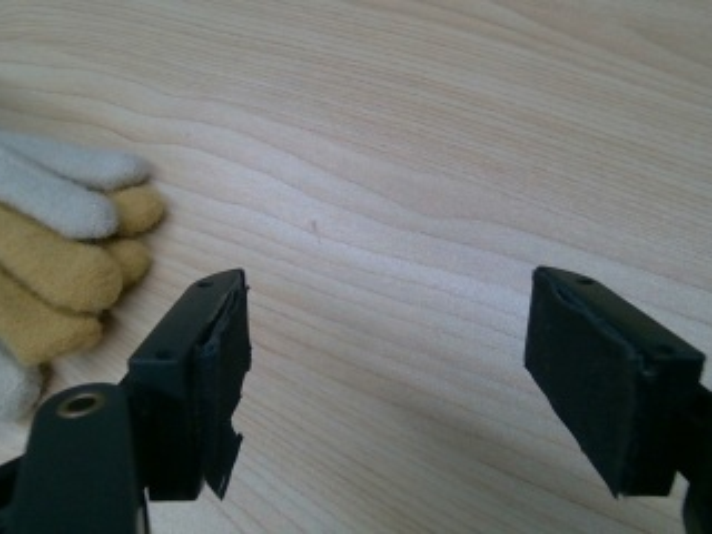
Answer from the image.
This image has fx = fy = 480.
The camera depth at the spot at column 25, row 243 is 16 centimetres.
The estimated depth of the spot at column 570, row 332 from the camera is 9 centimetres.
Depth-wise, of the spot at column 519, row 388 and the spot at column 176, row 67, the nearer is the spot at column 519, row 388.
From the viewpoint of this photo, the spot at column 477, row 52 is 21 centimetres away.
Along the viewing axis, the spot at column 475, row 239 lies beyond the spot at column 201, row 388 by 10 centimetres.
